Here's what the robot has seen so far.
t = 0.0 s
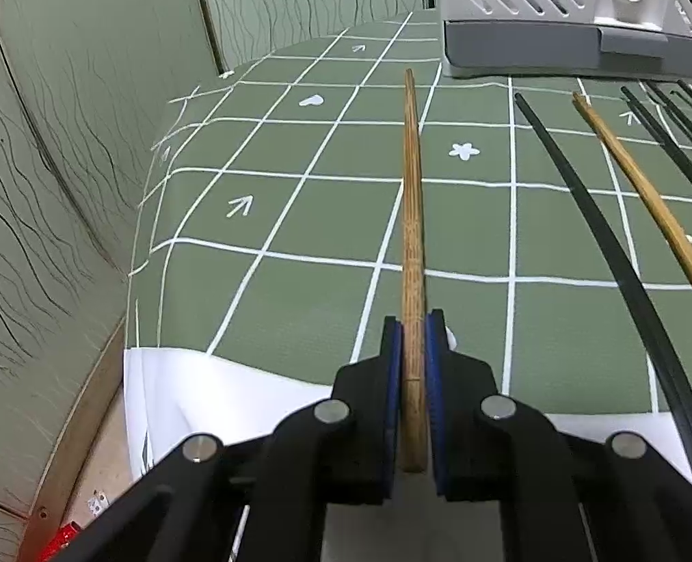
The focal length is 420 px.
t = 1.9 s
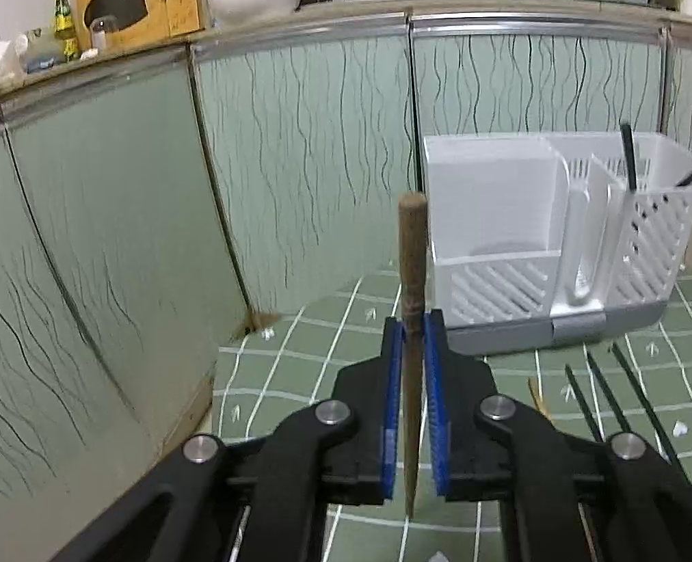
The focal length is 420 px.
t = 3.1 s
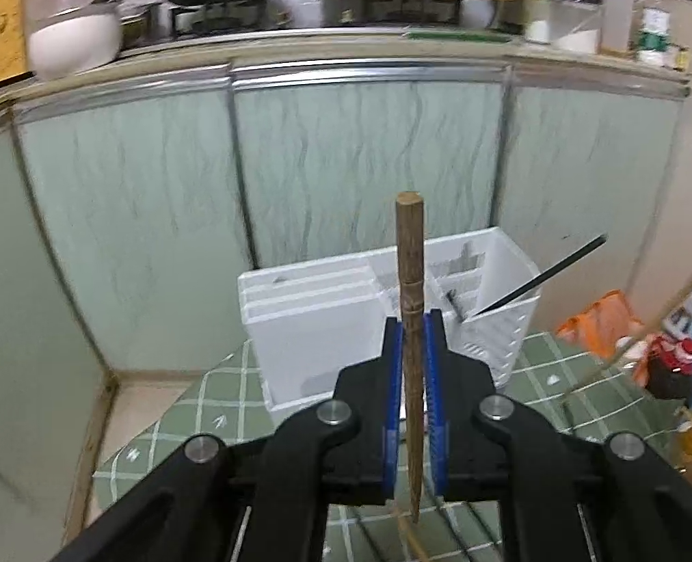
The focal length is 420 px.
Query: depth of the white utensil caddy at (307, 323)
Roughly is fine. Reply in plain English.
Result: The camera depth at the white utensil caddy at (307, 323) is 31 centimeters.
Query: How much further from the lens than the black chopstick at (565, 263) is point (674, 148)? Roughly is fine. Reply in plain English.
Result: The difference in camera distance, point (674, 148) minus the black chopstick at (565, 263), is 36 centimeters.
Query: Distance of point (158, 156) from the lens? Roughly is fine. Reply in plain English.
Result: The camera is separated from point (158, 156) by 63 centimeters.
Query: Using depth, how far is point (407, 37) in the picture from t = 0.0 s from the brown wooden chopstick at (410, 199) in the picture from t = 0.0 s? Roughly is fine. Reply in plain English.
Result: A string stretched from point (407, 37) in the picture from t = 0.0 s to the brown wooden chopstick at (410, 199) in the picture from t = 0.0 s would measure 23 centimeters.
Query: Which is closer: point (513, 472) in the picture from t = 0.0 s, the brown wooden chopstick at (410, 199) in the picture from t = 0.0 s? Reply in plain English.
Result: Comparing point (513, 472) in the picture from t = 0.0 s and the brown wooden chopstick at (410, 199) in the picture from t = 0.0 s, the smaller distance from the camera belongs to point (513, 472) in the picture from t = 0.0 s.
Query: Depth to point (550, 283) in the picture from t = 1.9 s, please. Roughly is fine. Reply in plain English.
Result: Measured from the camera, point (550, 283) in the picture from t = 1.9 s is 32 centimeters away.
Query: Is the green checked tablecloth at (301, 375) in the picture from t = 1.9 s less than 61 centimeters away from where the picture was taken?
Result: yes
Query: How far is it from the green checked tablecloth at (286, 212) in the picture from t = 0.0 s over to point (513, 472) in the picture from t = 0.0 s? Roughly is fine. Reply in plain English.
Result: The 3D distance between the green checked tablecloth at (286, 212) in the picture from t = 0.0 s and point (513, 472) in the picture from t = 0.0 s comes to 14 centimeters.
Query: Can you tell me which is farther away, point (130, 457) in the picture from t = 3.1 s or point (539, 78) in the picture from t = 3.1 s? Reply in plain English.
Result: From the camera's viewpoint, the farther of point (130, 457) in the picture from t = 3.1 s and point (539, 78) in the picture from t = 3.1 s is point (539, 78) in the picture from t = 3.1 s.
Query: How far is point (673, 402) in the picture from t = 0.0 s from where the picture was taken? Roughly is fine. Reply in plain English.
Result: Along the camera's viewing axis, point (673, 402) in the picture from t = 0.0 s is 10 centimeters out.
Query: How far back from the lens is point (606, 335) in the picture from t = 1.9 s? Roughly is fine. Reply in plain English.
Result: Point (606, 335) in the picture from t = 1.9 s has a depth from the camera of 35 centimeters.
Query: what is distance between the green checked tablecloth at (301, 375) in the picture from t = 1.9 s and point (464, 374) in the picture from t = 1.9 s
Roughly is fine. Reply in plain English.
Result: The actual distance between the green checked tablecloth at (301, 375) in the picture from t = 1.9 s and point (464, 374) in the picture from t = 1.9 s is close to 31 centimeters.
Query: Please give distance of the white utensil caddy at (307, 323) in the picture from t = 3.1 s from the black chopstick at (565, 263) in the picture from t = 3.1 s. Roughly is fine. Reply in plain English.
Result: Measured point to point, the white utensil caddy at (307, 323) in the picture from t = 3.1 s and the black chopstick at (565, 263) in the picture from t = 3.1 s are 21 centimeters apart.
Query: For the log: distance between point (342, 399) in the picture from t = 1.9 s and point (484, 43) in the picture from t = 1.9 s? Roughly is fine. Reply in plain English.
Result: The straight-line distance between point (342, 399) in the picture from t = 1.9 s and point (484, 43) in the picture from t = 1.9 s is 67 centimeters.
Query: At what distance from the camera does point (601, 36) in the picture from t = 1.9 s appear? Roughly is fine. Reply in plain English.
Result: The distance between the lens and point (601, 36) in the picture from t = 1.9 s is 50 centimeters.
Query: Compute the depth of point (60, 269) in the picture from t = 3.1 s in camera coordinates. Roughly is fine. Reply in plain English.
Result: The picture puts point (60, 269) in the picture from t = 3.1 s at a depth of 75 centimeters.
